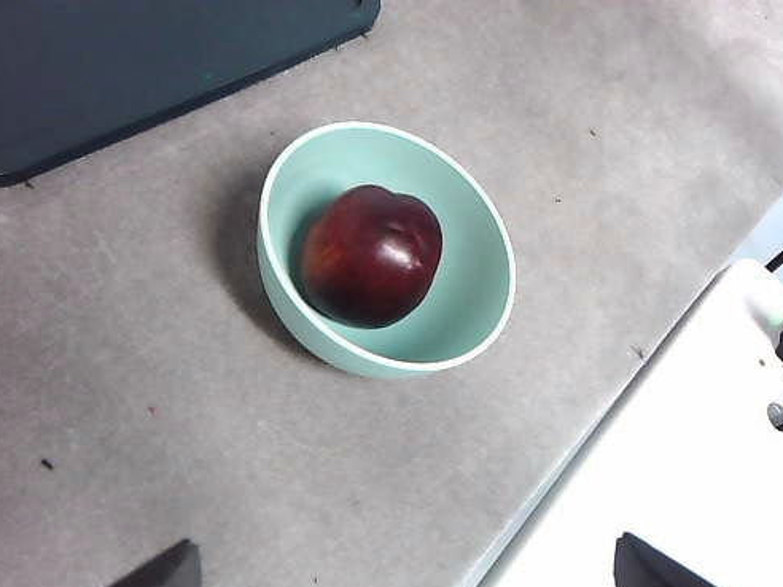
Query: What gripper opening do I need for the red apple?
Result: I'd put it at 2.3 inches.
Query: Let me check the distance from the red apple at (371, 250) to the bowl at (459, 318).
Result: The distance is about 2.4 inches.
